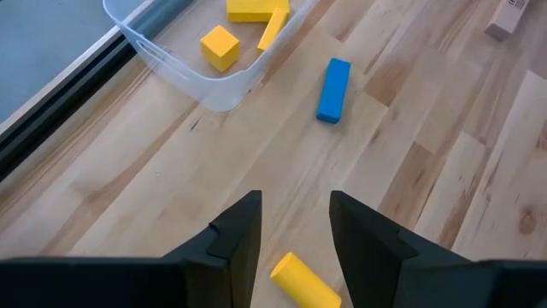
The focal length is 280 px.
The camera depth at the yellow cylinder at (303,281) is 23.9 centimeters.
Horizontally, the yellow cylinder at (303,281) is offset from the gripper to the right.
In the wrist camera image, pointing straight at the yellow cylinder at (303,281) requires the gripper to move down.
